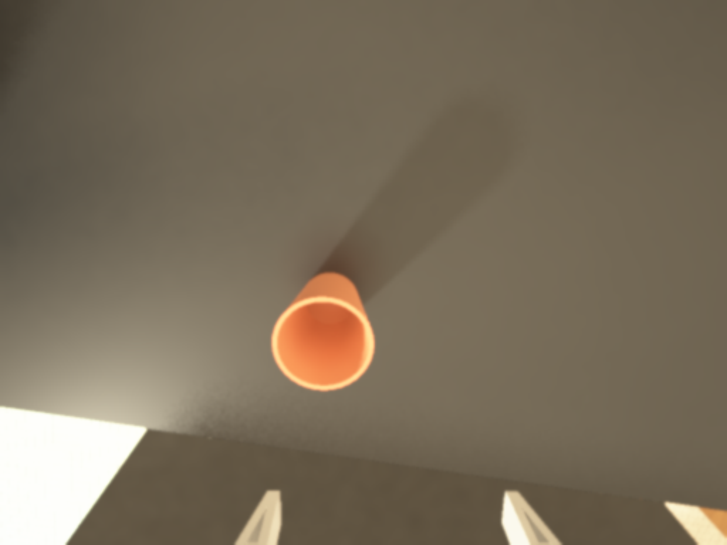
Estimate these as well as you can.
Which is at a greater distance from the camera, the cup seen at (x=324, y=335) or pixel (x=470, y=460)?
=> Pixel (x=470, y=460).
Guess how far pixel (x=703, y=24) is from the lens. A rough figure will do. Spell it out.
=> Thirty-eight centimetres.
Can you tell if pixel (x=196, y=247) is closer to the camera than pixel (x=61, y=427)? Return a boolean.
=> True
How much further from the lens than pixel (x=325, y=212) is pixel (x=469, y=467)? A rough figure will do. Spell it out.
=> Eight centimetres.
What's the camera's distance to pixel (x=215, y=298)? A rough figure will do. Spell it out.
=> Forty-four centimetres.
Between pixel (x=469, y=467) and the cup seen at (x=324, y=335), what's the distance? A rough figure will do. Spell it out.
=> Twenty-two centimetres.
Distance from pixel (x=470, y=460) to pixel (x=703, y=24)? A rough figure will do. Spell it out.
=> Forty-five centimetres.
